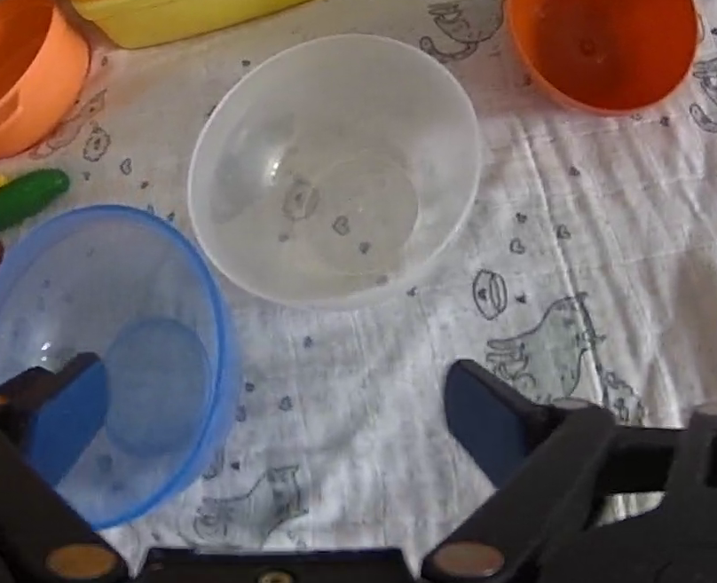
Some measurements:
Tell me how far into the scene the orange bowl at column 598, row 25 sits, measured from the camera. Report lengths in m.

Approximately 0.208 m

Tell me how far into the scene the cloth at column 646, row 199 sits, measured from the camera. Report lengths in m.

Approximately 0.200 m

Tell me how far into the scene the surface at column 109, row 440 sits, measured from the camera. Report lengths in m.

Approximately 0.225 m

Tell me how far into the scene the surface at column 28, row 184 sits, measured from the camera. Report lengths in m.

Approximately 0.266 m

Tell me how far into the scene the surface at column 169, row 248 sits, measured from the camera. Report lengths in m.

Approximately 0.196 m

Tell me how far into the scene the surface at column 298, row 201 sits, measured from the camera. Report lengths in m.

Approximately 0.236 m

what is distance of the surface at column 71, row 205 to the camera
Report lengths in m.

Approximately 0.271 m

What's the camera's distance to the surface at column 295, row 409, in m?

Approximately 0.210 m

